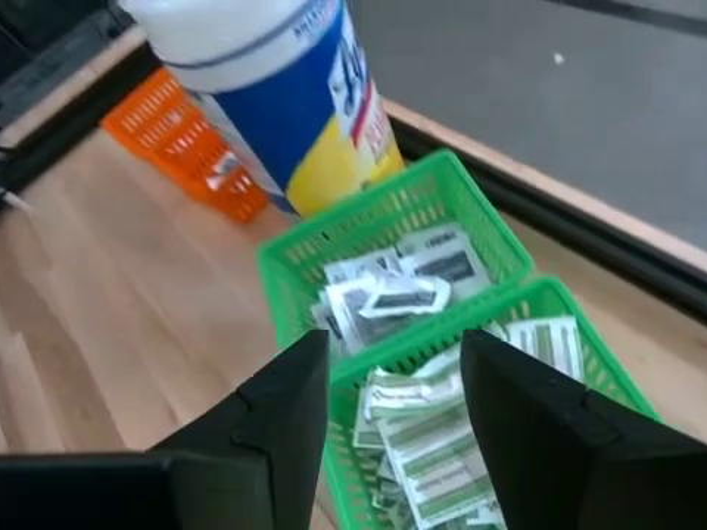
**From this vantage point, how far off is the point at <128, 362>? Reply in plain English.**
I'd say 397 millimetres.

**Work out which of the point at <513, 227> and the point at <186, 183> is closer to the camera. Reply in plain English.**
The point at <513, 227> is nearer.

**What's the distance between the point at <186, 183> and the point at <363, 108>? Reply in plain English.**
Around 195 millimetres.

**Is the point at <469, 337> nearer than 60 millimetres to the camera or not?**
No

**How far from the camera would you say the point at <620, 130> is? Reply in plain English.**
1364 millimetres.

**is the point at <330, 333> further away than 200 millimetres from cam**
Yes

